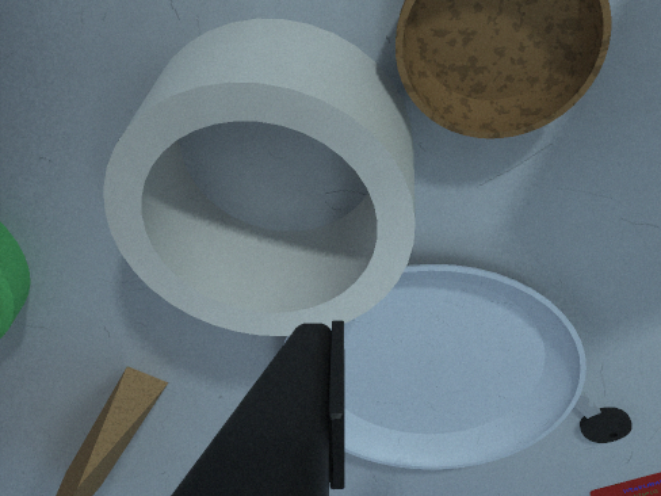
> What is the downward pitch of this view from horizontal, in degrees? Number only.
51
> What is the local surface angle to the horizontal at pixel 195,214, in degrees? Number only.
90
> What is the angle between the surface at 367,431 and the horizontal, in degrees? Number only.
27
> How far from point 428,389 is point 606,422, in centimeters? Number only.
9.1
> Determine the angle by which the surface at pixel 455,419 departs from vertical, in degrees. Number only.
90
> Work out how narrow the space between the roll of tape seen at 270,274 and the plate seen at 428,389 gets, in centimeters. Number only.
0.9
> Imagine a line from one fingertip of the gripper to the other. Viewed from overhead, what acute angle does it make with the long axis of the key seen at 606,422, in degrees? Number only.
58
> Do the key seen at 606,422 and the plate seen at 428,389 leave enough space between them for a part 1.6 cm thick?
No
